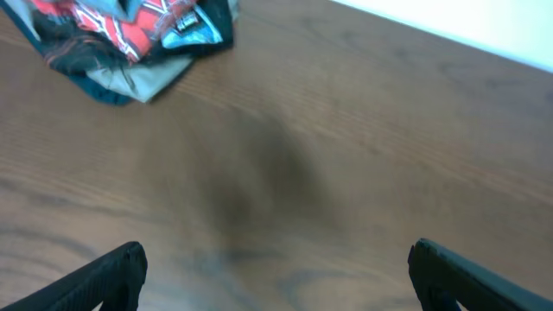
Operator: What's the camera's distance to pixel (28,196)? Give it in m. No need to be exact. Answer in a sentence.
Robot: Pixel (28,196) is at a depth of 0.32 metres.
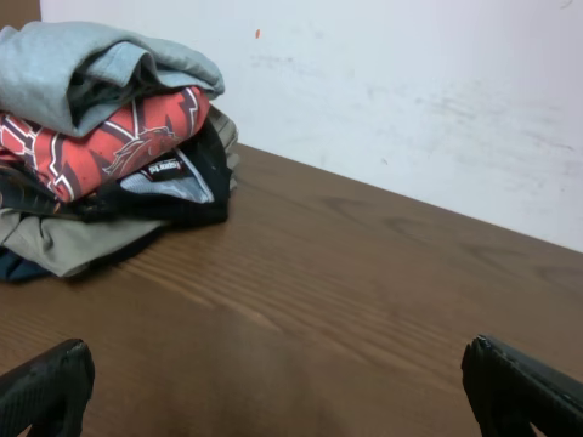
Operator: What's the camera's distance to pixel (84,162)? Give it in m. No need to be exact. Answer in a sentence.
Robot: Pixel (84,162) is at a depth of 0.28 metres.
